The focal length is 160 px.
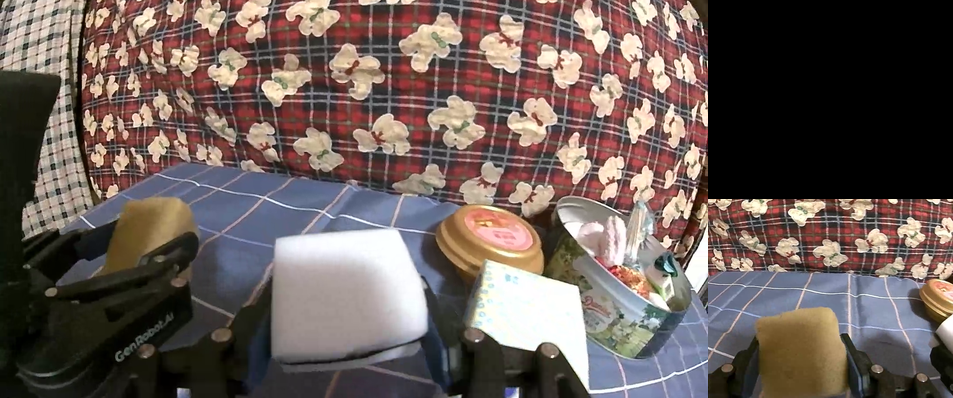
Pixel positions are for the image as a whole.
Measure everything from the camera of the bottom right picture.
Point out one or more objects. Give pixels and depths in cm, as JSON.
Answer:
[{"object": "blue tablecloth", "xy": [873, 313], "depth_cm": 27.1}, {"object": "red plaid blanket", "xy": [825, 201], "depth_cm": 28.7}, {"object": "tan sponge", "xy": [799, 355], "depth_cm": 9.2}]

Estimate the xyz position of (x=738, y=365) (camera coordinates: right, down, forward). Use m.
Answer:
(-0.049, 0.038, 0.072)

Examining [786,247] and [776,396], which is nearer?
[776,396]

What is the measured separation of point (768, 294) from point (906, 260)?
333 millimetres

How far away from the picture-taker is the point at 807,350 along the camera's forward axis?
0.311ft

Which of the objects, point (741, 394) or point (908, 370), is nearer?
point (741, 394)

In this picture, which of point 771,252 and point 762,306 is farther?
point 771,252

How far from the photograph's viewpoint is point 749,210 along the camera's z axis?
11.33 inches

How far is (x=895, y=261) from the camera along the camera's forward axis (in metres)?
0.370

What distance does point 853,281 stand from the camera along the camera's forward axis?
36.8 cm

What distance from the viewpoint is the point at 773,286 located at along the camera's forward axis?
0.333 meters

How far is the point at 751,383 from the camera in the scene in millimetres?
72

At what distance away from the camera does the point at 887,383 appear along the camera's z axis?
7.0 cm

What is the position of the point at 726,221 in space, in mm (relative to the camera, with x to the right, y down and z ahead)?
(-247, -191, 301)

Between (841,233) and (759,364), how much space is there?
0.309m

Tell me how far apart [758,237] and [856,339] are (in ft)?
1.021

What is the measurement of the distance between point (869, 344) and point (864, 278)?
204 mm

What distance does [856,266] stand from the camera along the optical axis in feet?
1.261
